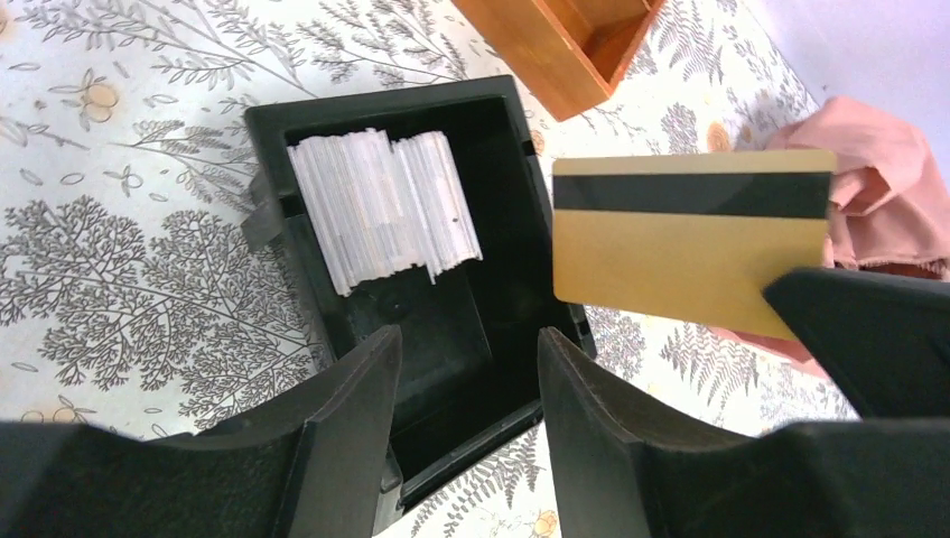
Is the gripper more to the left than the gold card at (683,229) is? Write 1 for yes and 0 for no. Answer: 1
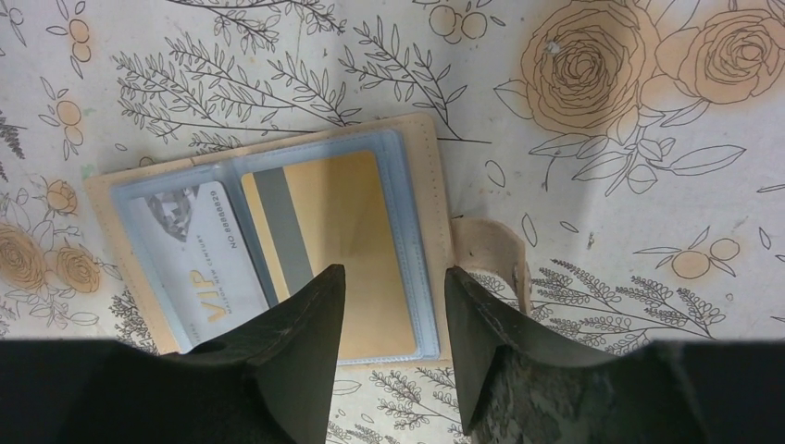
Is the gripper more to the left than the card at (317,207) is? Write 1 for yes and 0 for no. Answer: 0
